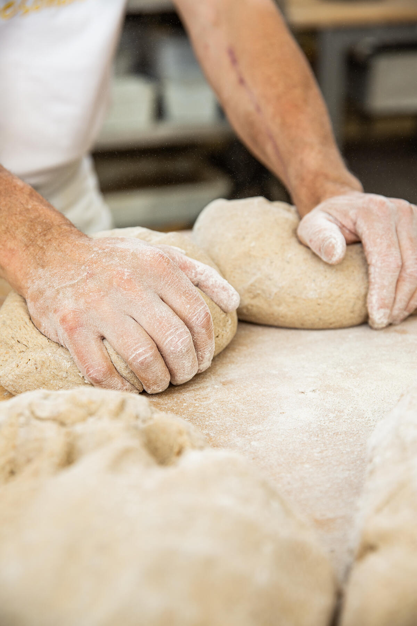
Guess how far the raw bread dough at (280, 266) is from the lens. Answer in inches.
34.9in

